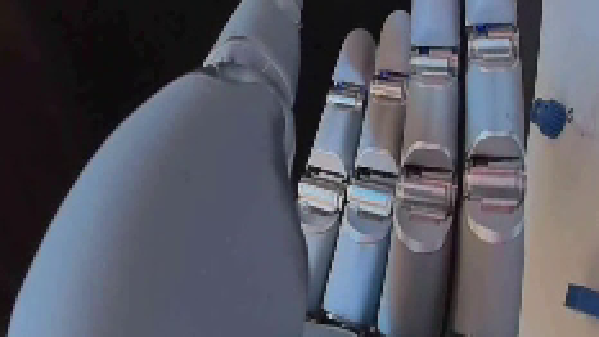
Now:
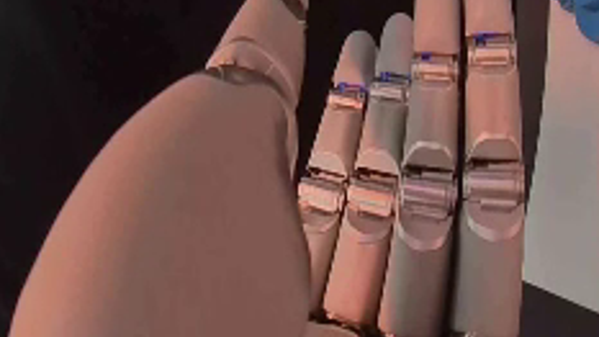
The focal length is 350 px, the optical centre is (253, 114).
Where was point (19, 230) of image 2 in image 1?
[9, 237]
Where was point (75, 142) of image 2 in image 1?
[68, 160]
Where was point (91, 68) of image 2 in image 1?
[87, 88]
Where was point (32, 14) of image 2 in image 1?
[31, 24]
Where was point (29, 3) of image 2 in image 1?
[29, 13]
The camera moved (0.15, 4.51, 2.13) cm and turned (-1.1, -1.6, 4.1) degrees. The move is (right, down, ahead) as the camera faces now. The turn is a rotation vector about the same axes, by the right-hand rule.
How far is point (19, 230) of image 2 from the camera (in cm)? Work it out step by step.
Same point in image 1: (9, 237)
Lens distortion: too large to triangulate
Depth ≈ 66.7 cm
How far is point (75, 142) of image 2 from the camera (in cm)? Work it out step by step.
Same point in image 1: (68, 160)
Lens distortion: too large to triangulate
Depth ≈ 66.1 cm
